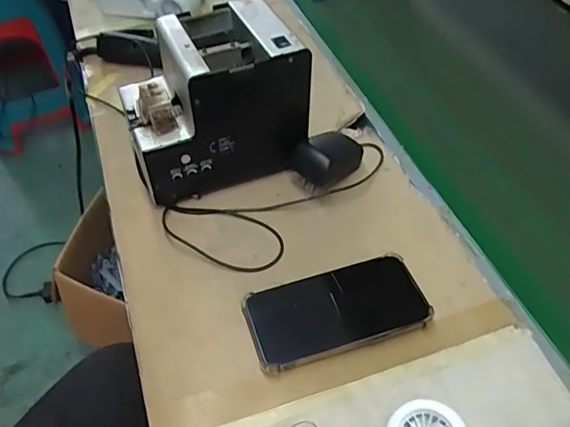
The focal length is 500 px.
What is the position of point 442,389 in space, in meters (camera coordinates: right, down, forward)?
(0.132, 0.148, 0.416)

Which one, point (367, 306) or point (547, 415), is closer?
point (547, 415)

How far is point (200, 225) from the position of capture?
0.537m

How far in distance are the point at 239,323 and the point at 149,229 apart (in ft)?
0.500

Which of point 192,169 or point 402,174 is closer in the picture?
point 192,169

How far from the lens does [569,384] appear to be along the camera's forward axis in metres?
0.420

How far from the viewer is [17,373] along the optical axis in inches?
49.68

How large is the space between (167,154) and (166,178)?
0.033 m

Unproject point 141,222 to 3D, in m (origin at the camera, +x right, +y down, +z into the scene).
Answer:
(-0.156, 0.010, 0.540)

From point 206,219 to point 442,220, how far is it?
253 millimetres

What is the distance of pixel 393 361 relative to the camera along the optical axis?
0.433 m

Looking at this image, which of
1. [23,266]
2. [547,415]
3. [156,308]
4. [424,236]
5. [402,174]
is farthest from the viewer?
[23,266]

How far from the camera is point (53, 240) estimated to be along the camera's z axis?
155.6cm

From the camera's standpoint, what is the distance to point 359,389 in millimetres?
418

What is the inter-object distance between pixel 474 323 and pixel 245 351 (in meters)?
0.209

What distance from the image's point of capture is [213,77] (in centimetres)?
47.2

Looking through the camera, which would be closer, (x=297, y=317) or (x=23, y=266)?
(x=297, y=317)

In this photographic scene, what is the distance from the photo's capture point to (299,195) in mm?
565

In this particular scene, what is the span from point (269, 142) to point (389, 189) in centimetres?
14.4

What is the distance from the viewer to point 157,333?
439 mm

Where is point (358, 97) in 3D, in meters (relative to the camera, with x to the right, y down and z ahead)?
(0.099, -0.157, 0.696)

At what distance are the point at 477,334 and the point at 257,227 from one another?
23.6cm

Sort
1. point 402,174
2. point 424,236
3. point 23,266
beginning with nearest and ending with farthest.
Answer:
point 424,236 → point 402,174 → point 23,266
